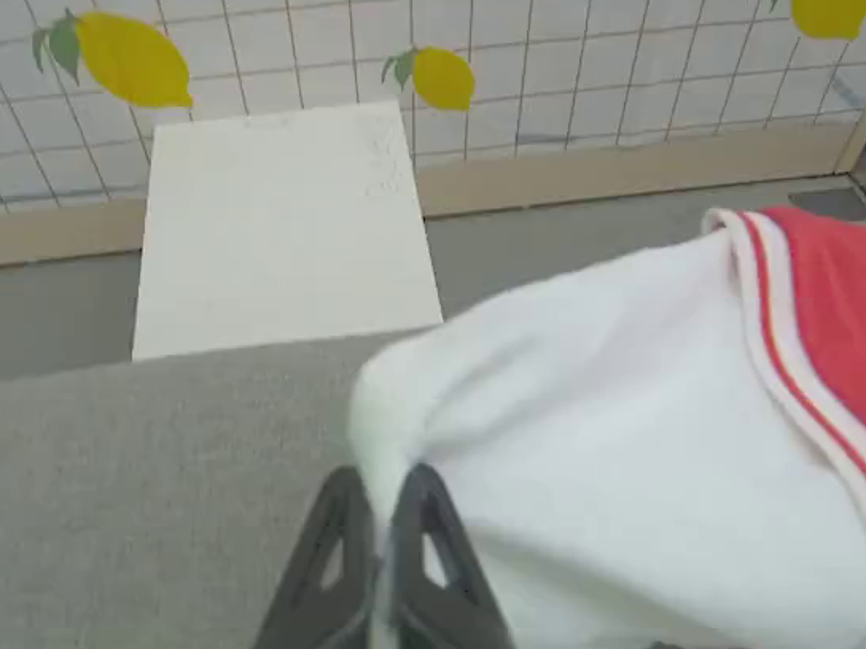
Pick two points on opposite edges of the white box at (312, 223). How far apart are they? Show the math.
Actual size ≈ 22.4 cm
Edge pixels: (144, 244), (421, 210)
Size in pixels = √((421 − 144)² + (244 − 210)²) = 279 px
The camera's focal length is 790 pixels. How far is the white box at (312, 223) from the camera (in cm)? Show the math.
Distance from the camera = focal length × actual size ÷ size in pixels = 790 × 22.4 ÷ 279 = 63.4 cm
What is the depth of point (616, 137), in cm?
77.2
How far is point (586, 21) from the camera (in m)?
0.668
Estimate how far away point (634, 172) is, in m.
0.809
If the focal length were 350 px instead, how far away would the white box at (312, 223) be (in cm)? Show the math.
Distance from the camera = focal length × actual size ÷ size in pixels = 350 × 22.4 ÷ 279 = 28.1 cm
